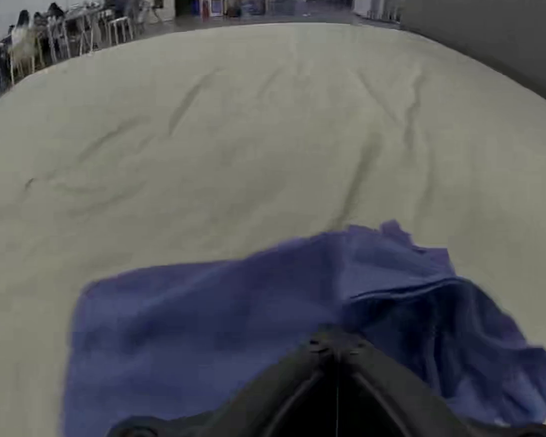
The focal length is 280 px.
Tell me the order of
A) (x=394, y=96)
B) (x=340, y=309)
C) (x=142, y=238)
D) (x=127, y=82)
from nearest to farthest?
1. (x=340, y=309)
2. (x=142, y=238)
3. (x=394, y=96)
4. (x=127, y=82)

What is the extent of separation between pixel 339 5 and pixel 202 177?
28.815 feet

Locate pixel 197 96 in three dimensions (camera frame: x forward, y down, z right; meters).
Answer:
(0.456, -0.203, -0.138)

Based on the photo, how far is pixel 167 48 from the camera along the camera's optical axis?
795 mm

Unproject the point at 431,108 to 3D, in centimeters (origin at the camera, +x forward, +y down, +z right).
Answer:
(41.6, -19.5, 26.9)

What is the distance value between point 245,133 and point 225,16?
6.66 m

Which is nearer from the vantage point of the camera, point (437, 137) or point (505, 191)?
point (505, 191)

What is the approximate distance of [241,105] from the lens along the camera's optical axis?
16.43 inches

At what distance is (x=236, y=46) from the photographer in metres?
0.73

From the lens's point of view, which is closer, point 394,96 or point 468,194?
point 468,194

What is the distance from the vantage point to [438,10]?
876mm

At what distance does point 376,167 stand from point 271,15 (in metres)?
6.59

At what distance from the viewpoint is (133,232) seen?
24.7 centimetres

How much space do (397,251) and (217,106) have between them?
37.1 centimetres

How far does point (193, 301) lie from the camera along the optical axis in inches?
5.72

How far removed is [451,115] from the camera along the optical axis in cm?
39.8

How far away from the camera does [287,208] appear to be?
0.26 metres

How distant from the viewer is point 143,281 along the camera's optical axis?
0.677ft

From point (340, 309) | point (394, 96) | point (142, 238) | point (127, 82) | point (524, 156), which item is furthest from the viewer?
point (127, 82)

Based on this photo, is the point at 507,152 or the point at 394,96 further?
the point at 394,96

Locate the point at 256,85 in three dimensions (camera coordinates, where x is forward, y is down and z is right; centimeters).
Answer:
(48.0, -23.6, -3.8)

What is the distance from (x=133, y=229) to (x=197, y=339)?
0.15 meters

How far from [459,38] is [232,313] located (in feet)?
4.19
